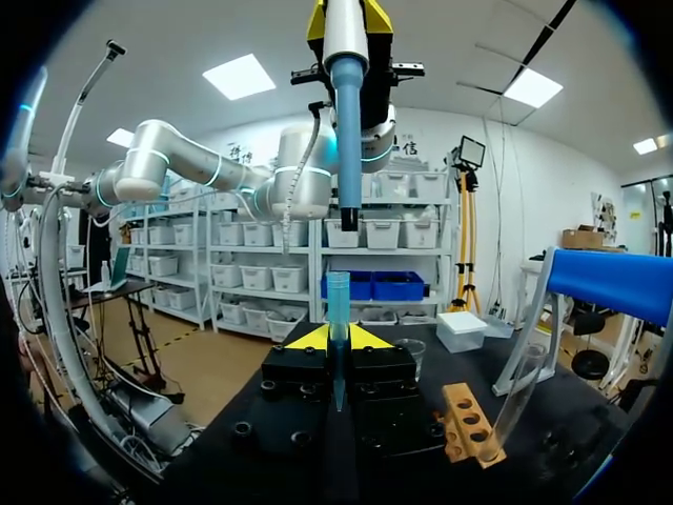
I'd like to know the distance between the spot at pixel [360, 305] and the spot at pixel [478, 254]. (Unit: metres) 1.45
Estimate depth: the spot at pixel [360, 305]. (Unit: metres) 2.12
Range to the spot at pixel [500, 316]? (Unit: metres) 2.08
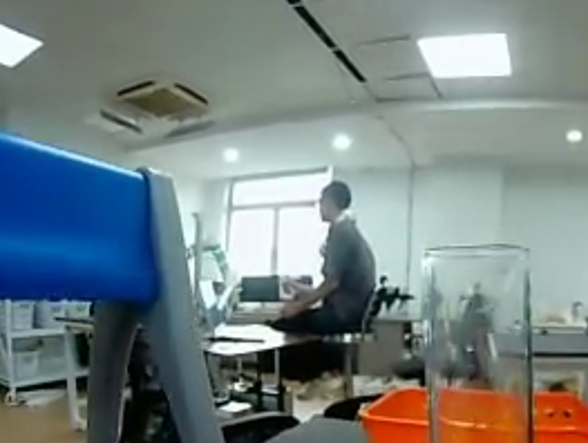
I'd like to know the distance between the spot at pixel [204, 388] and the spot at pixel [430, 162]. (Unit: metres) 5.24
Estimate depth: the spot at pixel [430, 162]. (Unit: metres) 5.18
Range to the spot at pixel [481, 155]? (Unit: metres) 4.85
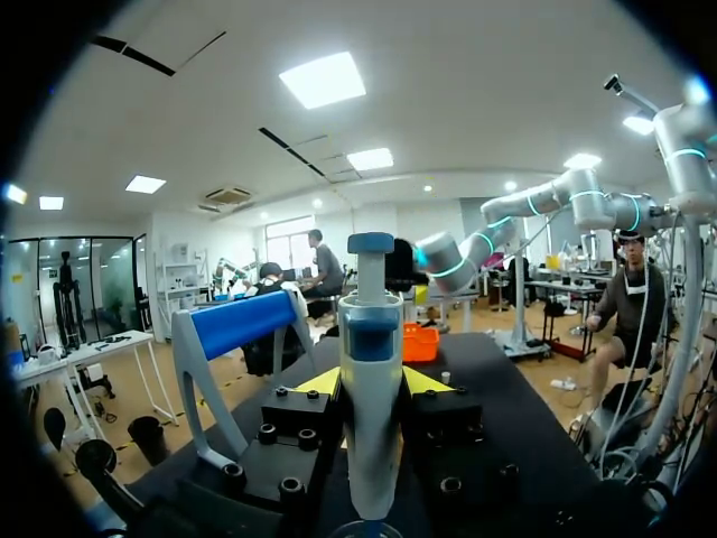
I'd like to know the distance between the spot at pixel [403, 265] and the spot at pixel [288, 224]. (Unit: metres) 6.08
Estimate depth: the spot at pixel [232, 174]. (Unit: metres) 2.84
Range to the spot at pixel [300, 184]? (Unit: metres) 3.89
